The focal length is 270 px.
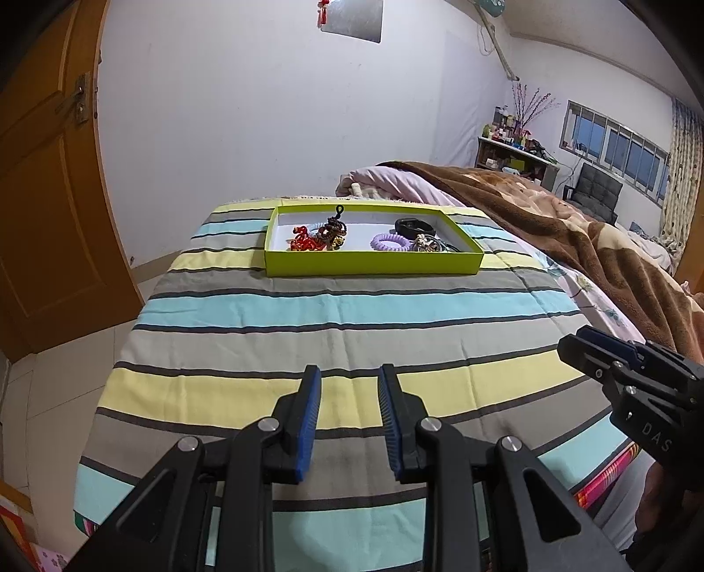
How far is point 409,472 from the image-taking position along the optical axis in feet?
0.22

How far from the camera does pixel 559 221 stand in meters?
0.64

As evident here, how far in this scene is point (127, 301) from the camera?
2.665 feet

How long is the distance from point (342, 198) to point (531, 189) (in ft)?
3.94

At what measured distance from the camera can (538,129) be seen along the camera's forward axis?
1.67 m

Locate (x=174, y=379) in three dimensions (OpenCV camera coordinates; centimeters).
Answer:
(-14.4, 6.4, 18.5)

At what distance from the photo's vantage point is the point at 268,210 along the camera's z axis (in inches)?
18.02

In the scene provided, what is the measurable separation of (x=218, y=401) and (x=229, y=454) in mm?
130

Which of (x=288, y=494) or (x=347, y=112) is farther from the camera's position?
(x=347, y=112)

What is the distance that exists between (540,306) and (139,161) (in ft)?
4.68

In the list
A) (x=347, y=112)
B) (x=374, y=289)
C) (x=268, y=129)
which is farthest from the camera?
(x=347, y=112)

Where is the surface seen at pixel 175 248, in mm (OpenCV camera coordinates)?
(-865, -272, 1144)

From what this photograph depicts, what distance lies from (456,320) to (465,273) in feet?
0.33

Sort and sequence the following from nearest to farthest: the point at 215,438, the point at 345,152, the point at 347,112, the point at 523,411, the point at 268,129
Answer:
the point at 215,438 < the point at 523,411 < the point at 268,129 < the point at 347,112 < the point at 345,152

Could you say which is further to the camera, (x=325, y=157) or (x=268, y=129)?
(x=325, y=157)

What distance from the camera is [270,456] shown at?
69 mm

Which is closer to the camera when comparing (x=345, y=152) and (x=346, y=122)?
(x=346, y=122)

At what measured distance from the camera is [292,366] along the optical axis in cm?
21.1

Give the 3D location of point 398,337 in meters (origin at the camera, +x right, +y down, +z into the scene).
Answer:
(0.047, 0.032, 0.245)

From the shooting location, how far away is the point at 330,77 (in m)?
1.04

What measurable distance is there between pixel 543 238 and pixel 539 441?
27.05 inches

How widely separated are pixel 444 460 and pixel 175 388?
8.01 inches

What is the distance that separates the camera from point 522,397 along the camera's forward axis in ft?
0.64
